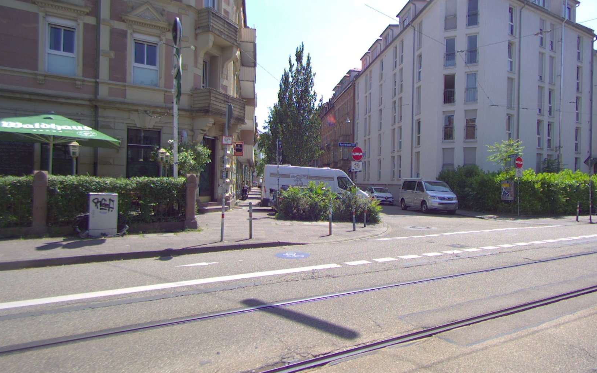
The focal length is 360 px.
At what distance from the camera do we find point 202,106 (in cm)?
1553

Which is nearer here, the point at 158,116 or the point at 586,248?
the point at 586,248

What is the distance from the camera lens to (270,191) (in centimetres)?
1514

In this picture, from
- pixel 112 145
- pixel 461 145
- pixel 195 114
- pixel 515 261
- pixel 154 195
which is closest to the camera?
pixel 515 261

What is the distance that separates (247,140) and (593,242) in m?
26.9

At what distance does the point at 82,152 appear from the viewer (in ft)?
46.7

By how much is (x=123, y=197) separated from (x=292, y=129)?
16969 mm

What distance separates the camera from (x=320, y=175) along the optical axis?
63.1 feet

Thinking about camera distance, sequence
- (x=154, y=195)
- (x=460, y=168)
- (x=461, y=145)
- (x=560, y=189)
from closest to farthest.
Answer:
(x=154, y=195), (x=560, y=189), (x=460, y=168), (x=461, y=145)

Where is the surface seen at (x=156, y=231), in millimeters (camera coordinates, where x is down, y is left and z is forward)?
(1064, 3507, 9036)

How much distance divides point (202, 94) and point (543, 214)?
696 inches

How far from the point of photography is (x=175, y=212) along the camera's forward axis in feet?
33.9

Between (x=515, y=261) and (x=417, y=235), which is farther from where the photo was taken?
(x=417, y=235)

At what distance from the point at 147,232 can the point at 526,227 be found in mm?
12340

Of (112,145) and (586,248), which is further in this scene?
(112,145)

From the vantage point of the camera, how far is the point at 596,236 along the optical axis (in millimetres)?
10536

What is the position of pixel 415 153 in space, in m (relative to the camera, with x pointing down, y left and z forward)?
(-2.74, -10.13, 30.60)

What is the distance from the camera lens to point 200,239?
8.15 m

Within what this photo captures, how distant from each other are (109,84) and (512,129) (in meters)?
27.5

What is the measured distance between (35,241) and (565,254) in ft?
36.3

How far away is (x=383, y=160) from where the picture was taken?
38.1m

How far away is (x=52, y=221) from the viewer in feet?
29.0

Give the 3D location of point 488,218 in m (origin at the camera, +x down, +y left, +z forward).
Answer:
(1.41, -8.65, 16.10)
